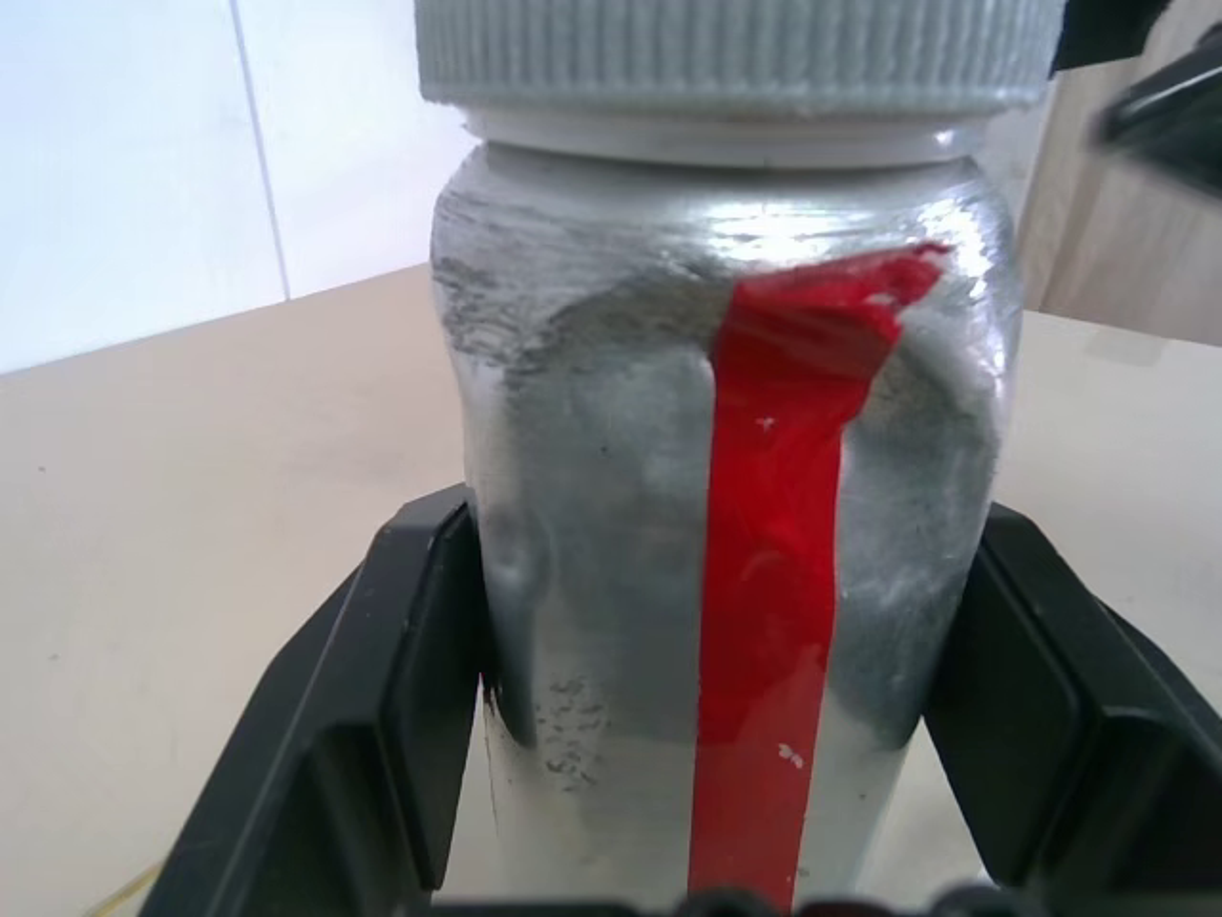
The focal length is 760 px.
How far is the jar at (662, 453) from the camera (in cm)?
6.6
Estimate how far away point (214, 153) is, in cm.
55.7
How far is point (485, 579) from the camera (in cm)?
7.6
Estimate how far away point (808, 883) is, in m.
0.081
